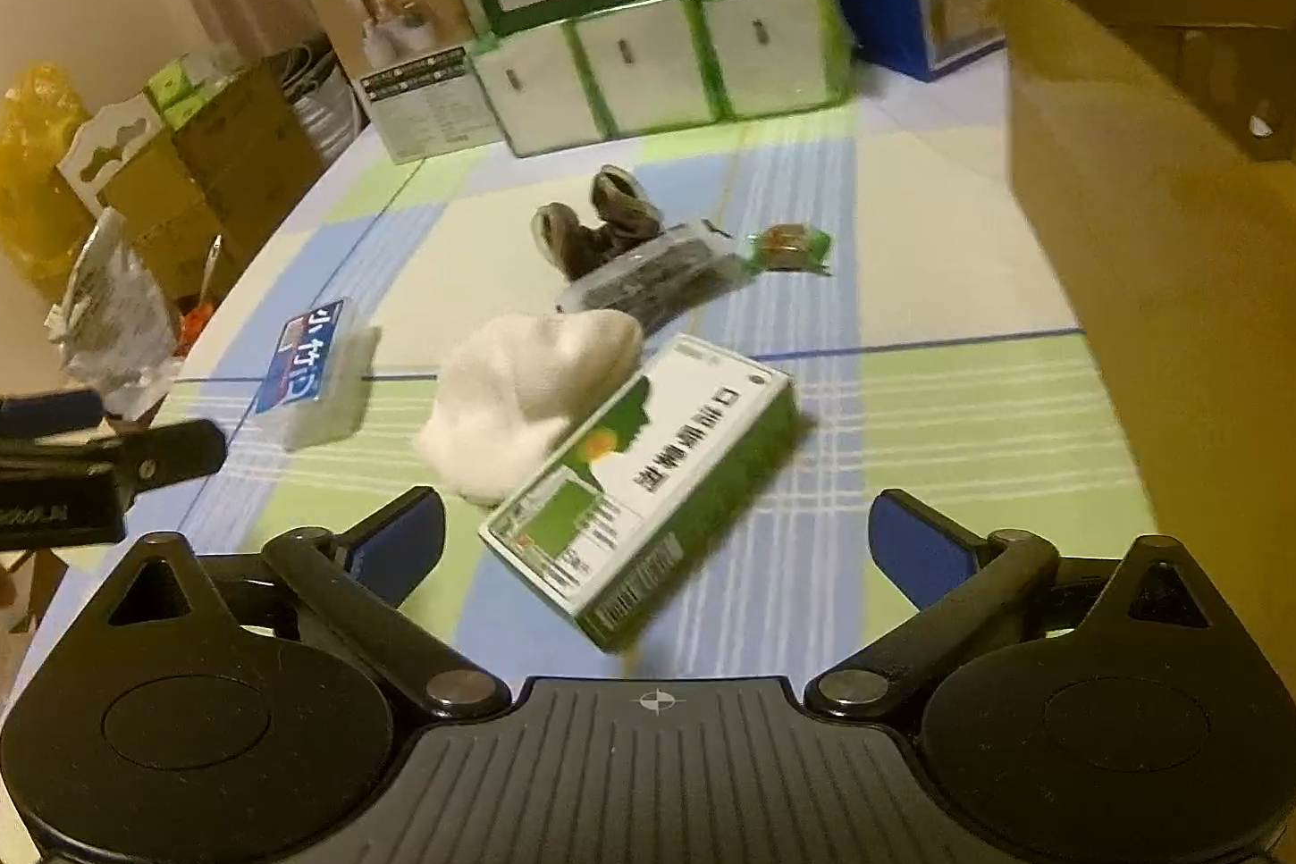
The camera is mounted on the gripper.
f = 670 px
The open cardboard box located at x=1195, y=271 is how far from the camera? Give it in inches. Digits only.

5.3

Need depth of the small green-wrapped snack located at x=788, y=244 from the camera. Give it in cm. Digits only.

31.4

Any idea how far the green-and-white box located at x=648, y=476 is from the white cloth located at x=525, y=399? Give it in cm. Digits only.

6.3

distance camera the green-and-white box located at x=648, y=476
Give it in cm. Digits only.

22.3

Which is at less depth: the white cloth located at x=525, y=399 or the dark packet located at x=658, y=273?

white cloth

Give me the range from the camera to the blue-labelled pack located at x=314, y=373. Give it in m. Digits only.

0.326

